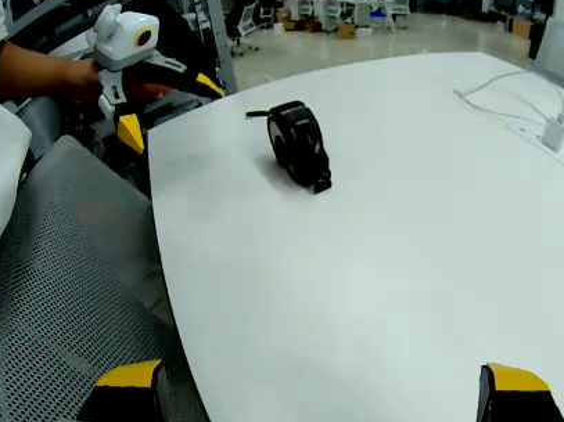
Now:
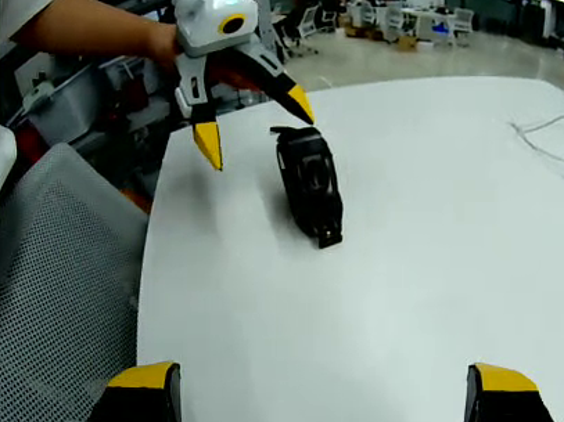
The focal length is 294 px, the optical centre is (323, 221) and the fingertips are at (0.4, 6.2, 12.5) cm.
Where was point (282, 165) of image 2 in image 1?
[275, 132]
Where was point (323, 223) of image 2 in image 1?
[314, 174]
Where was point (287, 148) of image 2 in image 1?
[281, 117]
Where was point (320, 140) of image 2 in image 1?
[305, 109]
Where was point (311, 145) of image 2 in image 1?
[300, 113]
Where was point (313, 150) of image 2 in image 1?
[302, 116]
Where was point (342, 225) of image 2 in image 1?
[331, 174]
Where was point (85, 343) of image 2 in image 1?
[109, 314]
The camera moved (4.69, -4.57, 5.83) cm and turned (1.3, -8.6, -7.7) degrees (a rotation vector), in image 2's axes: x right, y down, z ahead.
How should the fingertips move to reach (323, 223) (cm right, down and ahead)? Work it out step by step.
Match in image 1: (314, 174)
Lens distortion: small
Without the rotation = (314, 174) rotated by (-1.3, 8.6, 7.7) degrees = (364, 183)
Disparity in x = 364 - 323 = 41 px
Pixels from centre = 364 - 323 = 41 px
Depth = (focal length * move right - pixels from centre * move ahead) / disparity = (294 * 4.69 - 41 * 5.83) / 41 = (1378.86 - 239.03) / 41 = 1139.83 / 41 = 27.8 cm
Right of the camera = (x - centre x) * depth / focal length = (323 - 323) * 27.8 / 294 = 0.0 cm
Down from the camera = (y - centre y) * depth / focal length = (223 - 221) * 27.8 / 294 = 0.2 cm
From the fingertips = (right, down, depth) - fingertips = (0.0, 0.2, 27.8) - (0.4, 6.2, 12.5) = (-0.4, -6.0, 15.3) cm
Would the fingertips close on that exact spot? no
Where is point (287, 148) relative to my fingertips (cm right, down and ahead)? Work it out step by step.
Match in image 1: (281, 117)
Lens distortion: small
Without the rotation = (281, 117) rotated by (-1.3, 8.6, 7.7) degrees = (339, 123)
Disparity in x = 339 - 287 = 52 px
Pixels from centre = 339 - 323 = 16 px
Depth = (focal length * move right - pixels from centre * move ahead) / disparity = (294 * 4.69 - 16 * 5.83) / 52 = (1378.86 - 93.28) / 52 = 1285.58 / 52 = 24.7 cm
Right of the camera ≈ -3.1 cm
Down from the camera ≈ -6.3 cm
From the fingertips = (right, down, depth) - fingertips = (-3.1, -6.3, 24.7) - (0.4, 6.2, 12.5) = (-3.5, -12.5, 12.2) cm
Would the fingertips close on that exact spot? no
